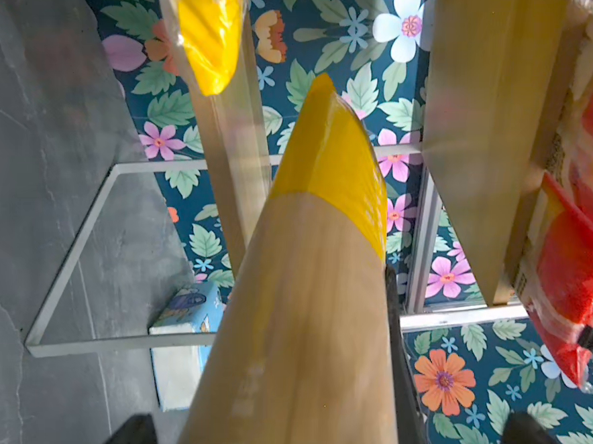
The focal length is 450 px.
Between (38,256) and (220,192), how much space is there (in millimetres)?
185

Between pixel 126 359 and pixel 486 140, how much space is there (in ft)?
1.325

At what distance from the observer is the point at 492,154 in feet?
0.935

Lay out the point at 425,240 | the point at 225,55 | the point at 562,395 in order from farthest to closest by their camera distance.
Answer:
the point at 562,395 > the point at 425,240 > the point at 225,55

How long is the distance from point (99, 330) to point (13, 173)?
0.545 feet

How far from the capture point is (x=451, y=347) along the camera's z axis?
91.9 centimetres

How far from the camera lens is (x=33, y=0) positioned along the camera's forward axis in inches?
14.19

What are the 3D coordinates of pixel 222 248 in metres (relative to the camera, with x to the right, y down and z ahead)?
(-0.123, 0.040, 0.784)

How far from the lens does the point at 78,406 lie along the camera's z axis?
15.54 inches

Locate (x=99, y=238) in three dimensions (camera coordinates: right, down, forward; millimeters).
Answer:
(-184, 13, 446)

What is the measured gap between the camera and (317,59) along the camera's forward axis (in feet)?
1.784

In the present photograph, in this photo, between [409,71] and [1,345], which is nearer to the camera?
[1,345]

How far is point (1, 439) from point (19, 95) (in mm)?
214

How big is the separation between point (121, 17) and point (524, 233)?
0.456 m

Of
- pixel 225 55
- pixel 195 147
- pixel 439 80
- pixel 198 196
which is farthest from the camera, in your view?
pixel 198 196

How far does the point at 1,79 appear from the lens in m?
0.319

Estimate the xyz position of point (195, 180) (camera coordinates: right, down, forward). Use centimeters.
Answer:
(-14.5, -5.9, 66.7)

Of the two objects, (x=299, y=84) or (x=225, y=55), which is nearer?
(x=225, y=55)

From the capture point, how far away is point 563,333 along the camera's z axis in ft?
0.795

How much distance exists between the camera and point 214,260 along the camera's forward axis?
79.9 centimetres

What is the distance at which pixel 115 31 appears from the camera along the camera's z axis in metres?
0.506

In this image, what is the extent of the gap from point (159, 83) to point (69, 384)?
1.069ft

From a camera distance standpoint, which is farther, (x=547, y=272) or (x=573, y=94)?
(x=547, y=272)
